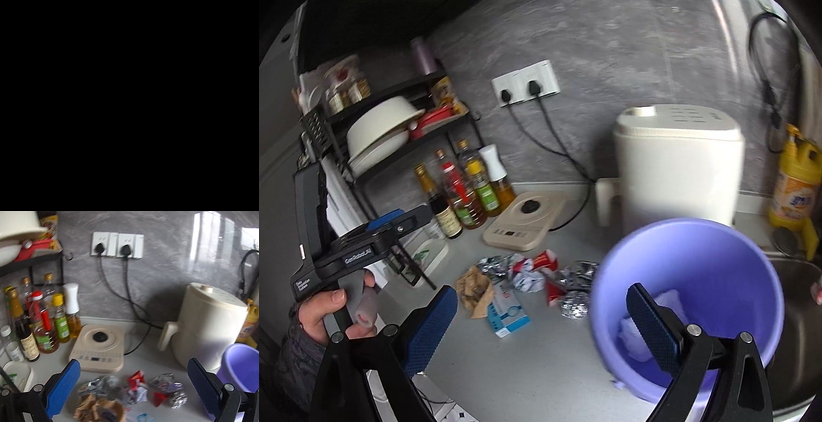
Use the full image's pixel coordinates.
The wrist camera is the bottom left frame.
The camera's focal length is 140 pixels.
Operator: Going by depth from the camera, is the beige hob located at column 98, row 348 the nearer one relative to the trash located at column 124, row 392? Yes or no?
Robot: No.
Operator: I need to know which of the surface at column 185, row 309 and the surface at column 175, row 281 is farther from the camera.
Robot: The surface at column 175, row 281.
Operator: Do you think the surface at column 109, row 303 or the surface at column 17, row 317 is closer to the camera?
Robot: The surface at column 17, row 317.
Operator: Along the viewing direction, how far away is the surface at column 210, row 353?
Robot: ~34.4 centimetres.
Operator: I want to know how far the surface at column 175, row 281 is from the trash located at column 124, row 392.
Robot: ~41.3 centimetres.
